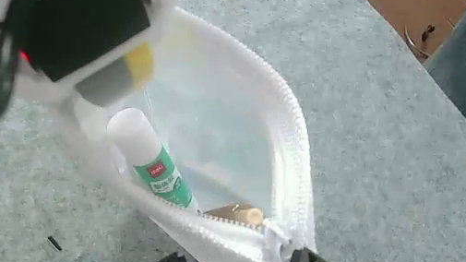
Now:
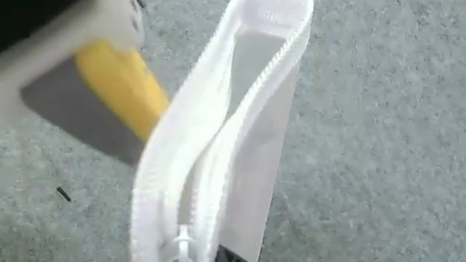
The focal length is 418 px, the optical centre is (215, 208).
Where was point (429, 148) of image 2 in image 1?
[405, 205]
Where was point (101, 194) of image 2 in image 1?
[92, 243]
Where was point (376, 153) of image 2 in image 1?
[357, 209]
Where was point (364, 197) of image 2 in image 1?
[350, 250]
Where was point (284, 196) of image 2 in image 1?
hidden
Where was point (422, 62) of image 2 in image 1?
[391, 129]
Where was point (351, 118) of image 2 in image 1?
[332, 176]
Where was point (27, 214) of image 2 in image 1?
out of view
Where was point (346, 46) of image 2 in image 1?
[323, 113]
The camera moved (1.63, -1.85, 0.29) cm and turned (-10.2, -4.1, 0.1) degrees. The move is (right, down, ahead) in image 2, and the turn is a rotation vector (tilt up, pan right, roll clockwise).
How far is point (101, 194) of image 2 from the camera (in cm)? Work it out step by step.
In image 1: (92, 243)
Lens distortion: small
Without the rotation = (92, 243) rotated by (10.2, 4.1, -0.1) degrees = (124, 169)
Parallax in y = 169 − 194 = -25 px
Pixels from centre = 169 − 208 = -39 px
Depth = (focal length × move down − pixels from centre × move ahead) ÷ parallax = (418 × (-1.85) − (-39) × 0.29) ÷ (-25) = (-773.3 − (-11.31)) ÷ (-25) = -761.99 ÷ (-25) = 30.5 cm
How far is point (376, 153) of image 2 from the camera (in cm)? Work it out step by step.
In image 1: (357, 209)
Lens distortion: small
Without the rotation = (357, 209) rotated by (10.2, 4.1, -0.1) degrees = (394, 132)
Parallax in y = 132 − 153 = -21 px
Pixels from centre = 132 − 208 = -76 px
Depth = (focal length × move down − pixels from centre × move ahead) ÷ parallax = (418 × (-1.85) − (-76) × 0.29) ÷ (-21) = (-773.3 − (-22.04)) ÷ (-21) = -751.26 ÷ (-21) = 35.8 cm
